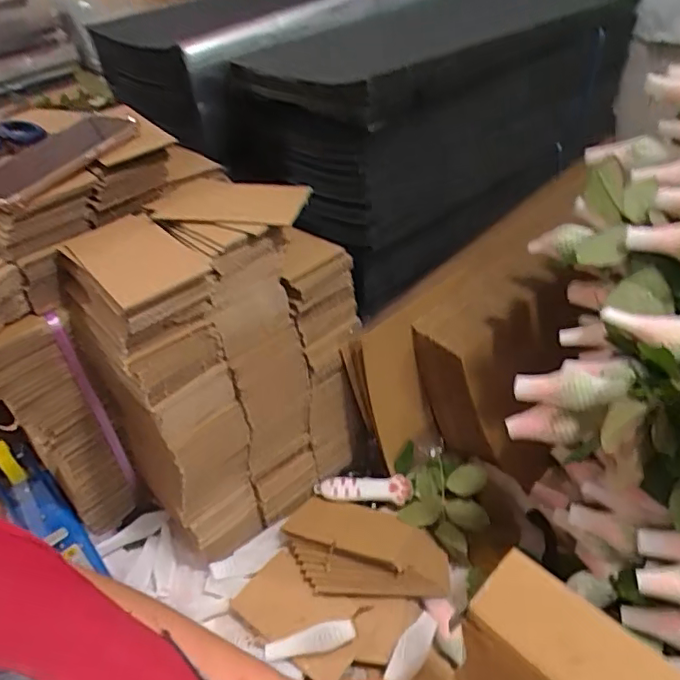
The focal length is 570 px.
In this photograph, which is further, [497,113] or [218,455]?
[497,113]

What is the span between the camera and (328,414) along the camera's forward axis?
26.05 inches

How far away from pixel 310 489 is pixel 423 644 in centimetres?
22.2

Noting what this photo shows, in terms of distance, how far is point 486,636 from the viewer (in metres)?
0.39

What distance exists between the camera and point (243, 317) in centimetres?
52.8

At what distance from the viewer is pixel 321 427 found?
0.66 m

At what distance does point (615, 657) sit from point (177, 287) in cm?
40.3

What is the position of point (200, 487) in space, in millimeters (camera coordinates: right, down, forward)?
(-141, 149, 571)

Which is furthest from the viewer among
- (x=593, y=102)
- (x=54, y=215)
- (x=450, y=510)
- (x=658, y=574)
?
(x=593, y=102)

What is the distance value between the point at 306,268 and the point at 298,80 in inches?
6.89

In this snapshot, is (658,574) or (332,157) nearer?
(658,574)

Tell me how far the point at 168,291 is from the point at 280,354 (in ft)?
0.49

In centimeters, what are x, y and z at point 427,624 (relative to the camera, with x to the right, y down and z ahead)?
(8.4, 27.2, 54.0)

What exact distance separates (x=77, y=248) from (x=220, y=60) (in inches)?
10.26

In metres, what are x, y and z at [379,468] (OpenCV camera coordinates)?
(0.049, 0.159, 0.703)

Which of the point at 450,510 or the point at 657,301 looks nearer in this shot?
the point at 657,301

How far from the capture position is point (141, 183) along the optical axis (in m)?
0.56

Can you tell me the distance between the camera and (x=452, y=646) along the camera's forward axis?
1.794 ft

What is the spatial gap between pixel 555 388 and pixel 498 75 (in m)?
0.38

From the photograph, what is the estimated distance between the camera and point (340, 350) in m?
0.63

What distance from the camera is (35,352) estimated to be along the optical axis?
0.55 metres

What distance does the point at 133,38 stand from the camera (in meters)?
0.63

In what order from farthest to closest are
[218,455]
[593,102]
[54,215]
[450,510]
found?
[593,102]
[450,510]
[218,455]
[54,215]
